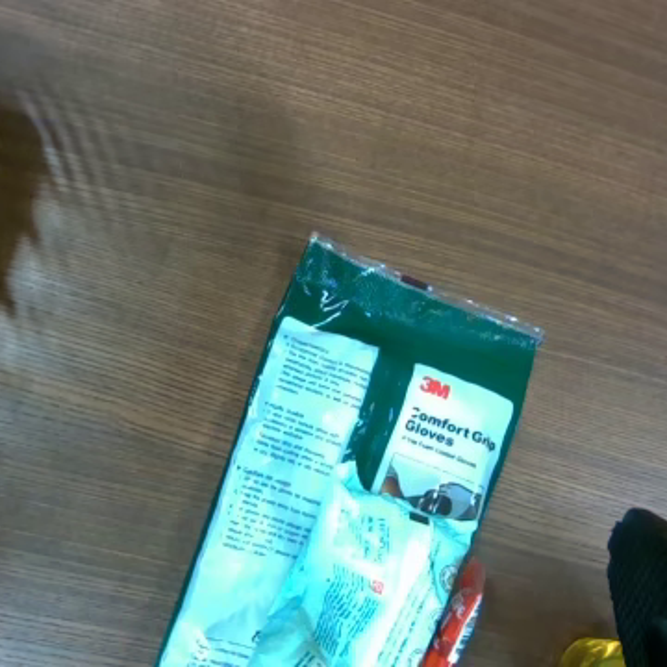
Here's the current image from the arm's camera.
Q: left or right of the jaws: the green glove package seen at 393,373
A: right
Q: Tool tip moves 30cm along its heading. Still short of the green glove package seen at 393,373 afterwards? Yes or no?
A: no
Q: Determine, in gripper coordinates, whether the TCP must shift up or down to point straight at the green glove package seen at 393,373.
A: down
